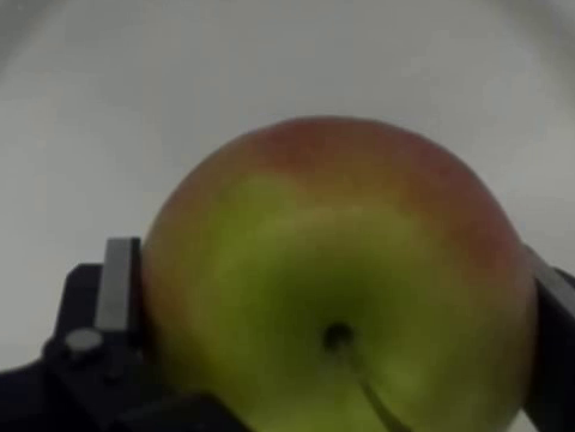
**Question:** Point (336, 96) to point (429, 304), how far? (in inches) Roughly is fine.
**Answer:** about 3 in

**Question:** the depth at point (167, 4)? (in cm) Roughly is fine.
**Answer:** about 20 cm

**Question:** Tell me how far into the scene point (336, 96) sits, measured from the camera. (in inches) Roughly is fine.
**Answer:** about 8 in

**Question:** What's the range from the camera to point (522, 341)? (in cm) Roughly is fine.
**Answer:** about 14 cm

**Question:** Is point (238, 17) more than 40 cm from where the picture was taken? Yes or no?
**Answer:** no

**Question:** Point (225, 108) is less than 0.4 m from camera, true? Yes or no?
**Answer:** yes

